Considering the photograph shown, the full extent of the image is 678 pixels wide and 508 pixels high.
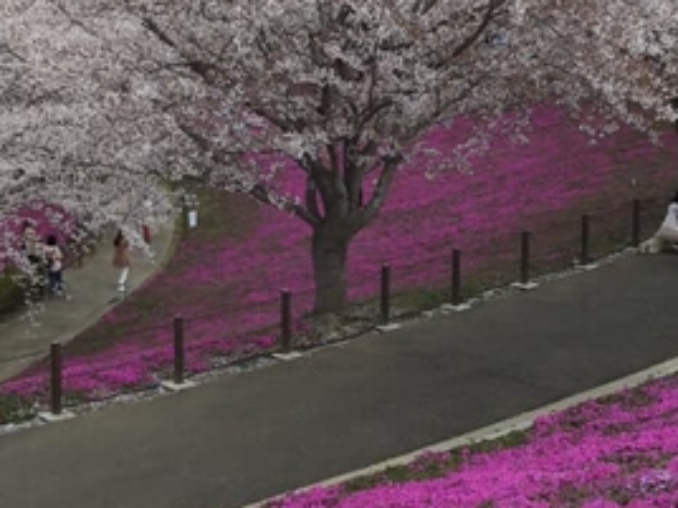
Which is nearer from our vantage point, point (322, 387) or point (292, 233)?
point (322, 387)

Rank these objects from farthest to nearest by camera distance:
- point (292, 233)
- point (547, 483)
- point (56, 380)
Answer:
1. point (292, 233)
2. point (56, 380)
3. point (547, 483)

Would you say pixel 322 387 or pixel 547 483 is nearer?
pixel 547 483

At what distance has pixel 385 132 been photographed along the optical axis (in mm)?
16457

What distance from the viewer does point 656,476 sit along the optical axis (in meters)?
8.57

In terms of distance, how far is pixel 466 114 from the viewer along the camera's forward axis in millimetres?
18636

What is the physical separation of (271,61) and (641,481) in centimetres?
848

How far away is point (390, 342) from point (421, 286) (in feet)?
12.2

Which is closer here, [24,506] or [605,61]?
[24,506]

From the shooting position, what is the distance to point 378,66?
1481cm

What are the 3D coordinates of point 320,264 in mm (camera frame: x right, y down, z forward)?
(-272, 146, 17502)

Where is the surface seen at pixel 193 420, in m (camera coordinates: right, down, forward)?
(-1.60, 1.84, 13.43)

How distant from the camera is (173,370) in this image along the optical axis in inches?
615

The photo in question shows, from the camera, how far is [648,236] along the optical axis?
21.4m

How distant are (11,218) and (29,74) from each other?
513cm

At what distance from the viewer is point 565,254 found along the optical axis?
66.9 feet

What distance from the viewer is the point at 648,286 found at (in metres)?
17.6

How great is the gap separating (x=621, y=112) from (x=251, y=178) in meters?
5.34

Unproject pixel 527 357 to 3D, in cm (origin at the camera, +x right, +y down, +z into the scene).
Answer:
(230, 127, 1484)

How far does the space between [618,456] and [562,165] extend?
23.9m

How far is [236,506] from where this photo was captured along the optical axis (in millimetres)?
10965

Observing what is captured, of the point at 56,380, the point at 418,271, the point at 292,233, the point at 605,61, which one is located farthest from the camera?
the point at 292,233

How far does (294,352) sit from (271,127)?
308 cm
